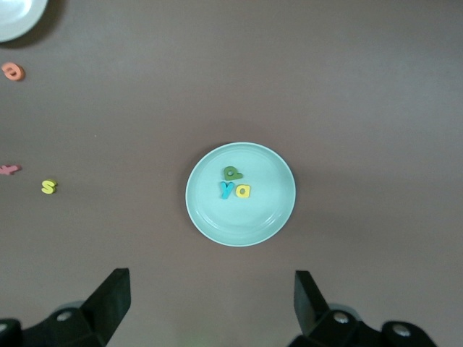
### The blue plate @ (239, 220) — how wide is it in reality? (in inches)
7.8 in.

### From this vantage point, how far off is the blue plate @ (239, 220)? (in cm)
53.7 cm.

